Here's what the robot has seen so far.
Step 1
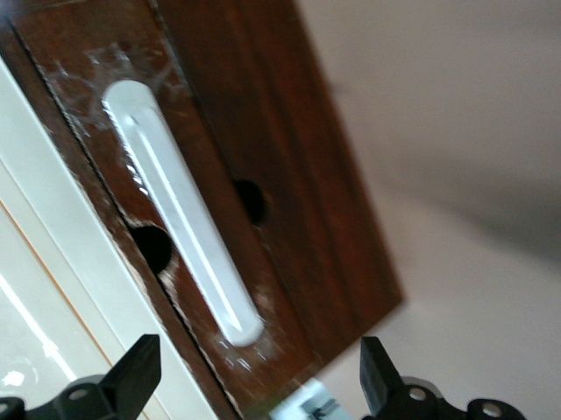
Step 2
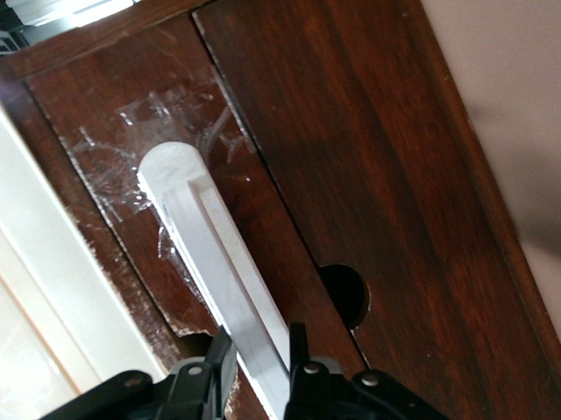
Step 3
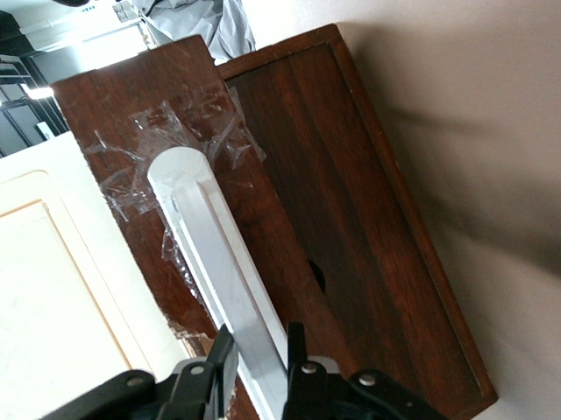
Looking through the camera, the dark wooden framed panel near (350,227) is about 27.9 centimetres away.
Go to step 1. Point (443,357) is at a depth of 36.4 centimetres.
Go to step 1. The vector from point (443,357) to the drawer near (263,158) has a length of 28.9 centimetres.
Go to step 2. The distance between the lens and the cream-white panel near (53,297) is 16.2 centimetres.
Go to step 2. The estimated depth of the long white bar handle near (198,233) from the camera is 14.0 centimetres.
